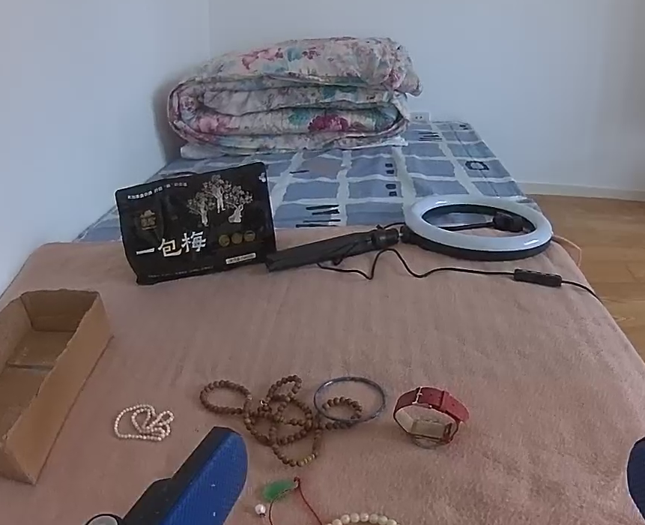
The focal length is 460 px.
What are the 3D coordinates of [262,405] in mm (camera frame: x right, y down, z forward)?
(-63, 137, 436)

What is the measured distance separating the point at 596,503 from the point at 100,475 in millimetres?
446

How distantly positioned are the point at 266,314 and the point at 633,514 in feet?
1.54

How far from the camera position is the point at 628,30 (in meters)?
1.41

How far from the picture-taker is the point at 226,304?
616 millimetres

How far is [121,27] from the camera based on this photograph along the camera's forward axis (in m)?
1.06

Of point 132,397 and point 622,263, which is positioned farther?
point 622,263

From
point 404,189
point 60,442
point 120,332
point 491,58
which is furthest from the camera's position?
point 491,58

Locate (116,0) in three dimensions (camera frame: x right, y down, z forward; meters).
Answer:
(-0.590, -0.686, 1.001)

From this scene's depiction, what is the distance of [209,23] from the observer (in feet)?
5.35

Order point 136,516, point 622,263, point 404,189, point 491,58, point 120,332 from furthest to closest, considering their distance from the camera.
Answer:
point 491,58
point 622,263
point 404,189
point 120,332
point 136,516

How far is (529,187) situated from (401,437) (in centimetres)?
169.6

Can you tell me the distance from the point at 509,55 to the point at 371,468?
1693 mm

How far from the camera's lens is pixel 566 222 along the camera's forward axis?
1557 mm

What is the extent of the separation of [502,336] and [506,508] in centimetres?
23.4

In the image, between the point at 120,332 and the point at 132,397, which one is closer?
the point at 132,397

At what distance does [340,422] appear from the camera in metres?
0.41

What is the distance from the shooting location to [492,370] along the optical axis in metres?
0.45

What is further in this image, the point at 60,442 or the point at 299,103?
the point at 299,103

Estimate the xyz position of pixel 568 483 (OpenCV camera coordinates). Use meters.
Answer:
(0.198, 0.185, 0.311)

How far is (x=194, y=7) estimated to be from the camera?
148.3 cm

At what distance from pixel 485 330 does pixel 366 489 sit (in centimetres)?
25.5

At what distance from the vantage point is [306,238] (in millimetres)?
758
